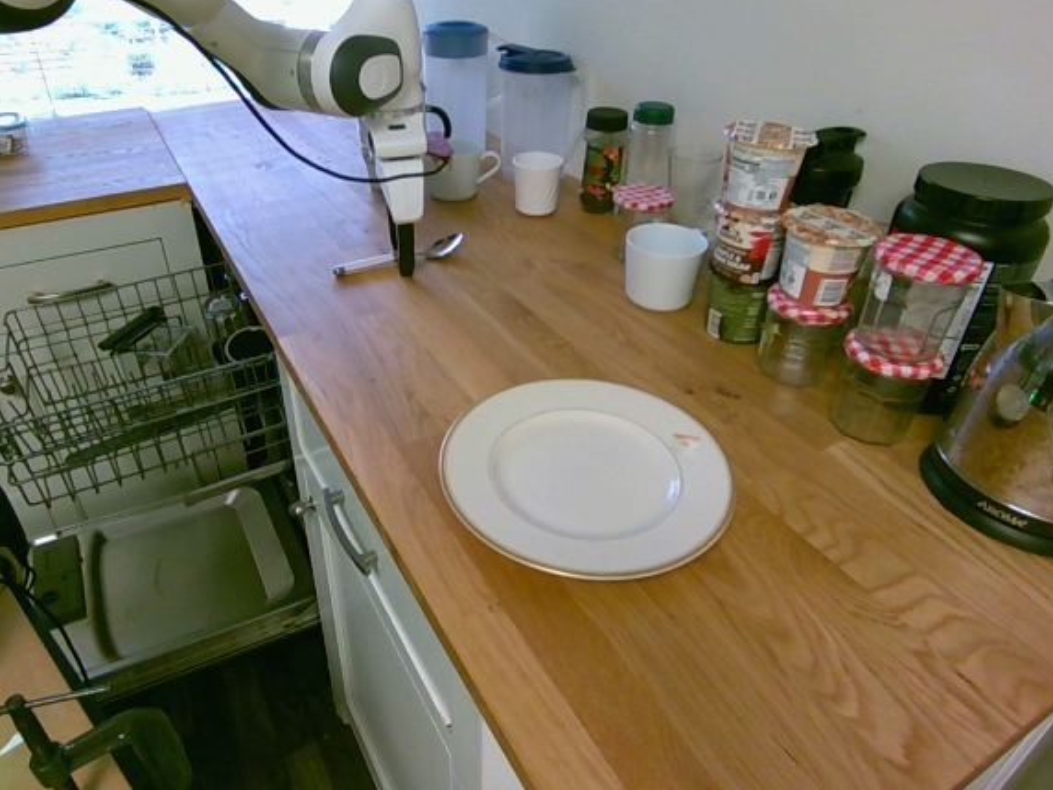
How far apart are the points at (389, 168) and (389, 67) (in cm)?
11.3
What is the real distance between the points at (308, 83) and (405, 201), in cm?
17.2
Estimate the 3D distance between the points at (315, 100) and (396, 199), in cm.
14.5
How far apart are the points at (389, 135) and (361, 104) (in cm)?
7.2
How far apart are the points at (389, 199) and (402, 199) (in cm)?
1.5
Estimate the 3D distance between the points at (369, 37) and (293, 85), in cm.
9.8
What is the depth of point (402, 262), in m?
0.961
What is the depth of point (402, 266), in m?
0.965
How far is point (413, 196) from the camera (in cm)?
86.6
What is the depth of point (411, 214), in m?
0.876
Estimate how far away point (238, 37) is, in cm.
77.2
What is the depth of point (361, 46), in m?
0.766
